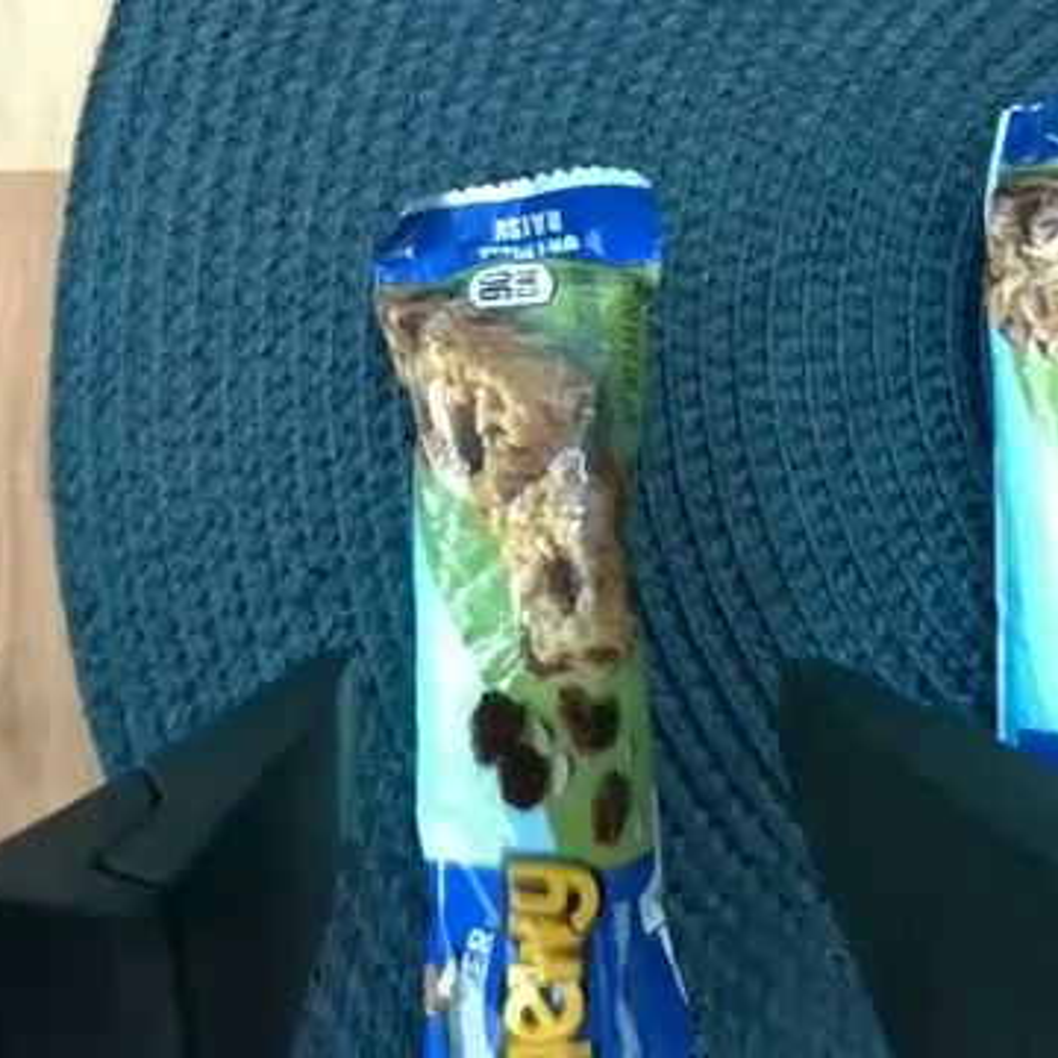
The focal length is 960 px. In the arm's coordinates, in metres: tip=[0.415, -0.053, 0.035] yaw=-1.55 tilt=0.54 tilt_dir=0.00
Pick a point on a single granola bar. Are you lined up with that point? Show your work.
Single granola bar: pixel (527, 615)
Going straight down, the gripper lands at: (587, 704)
Error right in the image ≈ -0.007 m
Error up in the image ≈ 0.010 m
Image right, in the arm's axes = (cos(yaw), sin(yaw)) = (cos(-1.55), sin(-1.55)) = (0.021, -1.000)
Image up, in the arm's axes = (-sin(yaw), cos(yaw)) = (1.000, 0.021)
Move = error right × image right + error up × image up = -0.007 × (0.021, -1.000) + 0.010 × (1.000, 0.021) = (0.010, 0.007) m
Goal = tip + move = (0.415, -0.053) + (0.010, 0.007) = (0.425, -0.046) m
Distance to move = √(0.010² + 0.007²) = 0.012 m
Lined up (within 0.02 m)? 0.012 < 0.02, so yes
